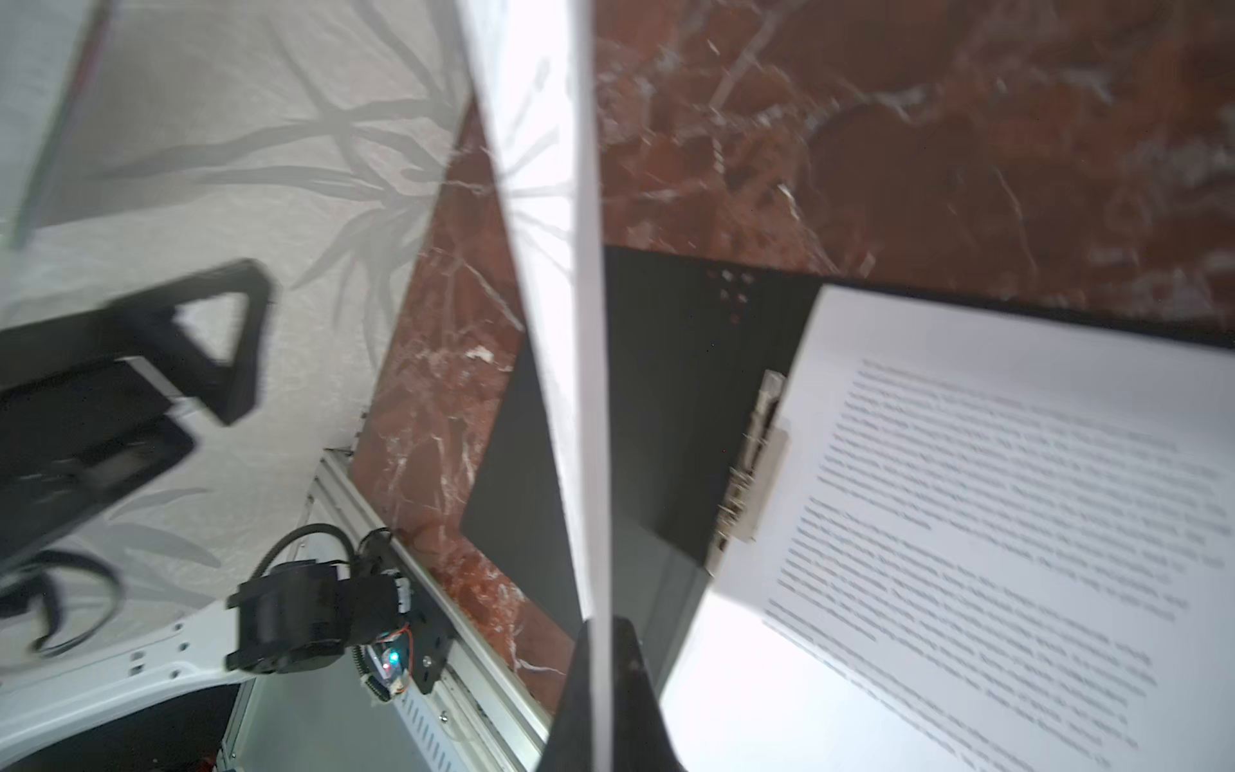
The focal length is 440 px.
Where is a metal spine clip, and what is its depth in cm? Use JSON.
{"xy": [774, 381], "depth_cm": 29.1}
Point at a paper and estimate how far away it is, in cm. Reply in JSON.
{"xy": [975, 596], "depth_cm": 21.5}
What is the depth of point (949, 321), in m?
0.241
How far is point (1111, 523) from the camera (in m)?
0.193
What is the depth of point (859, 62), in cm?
30.1
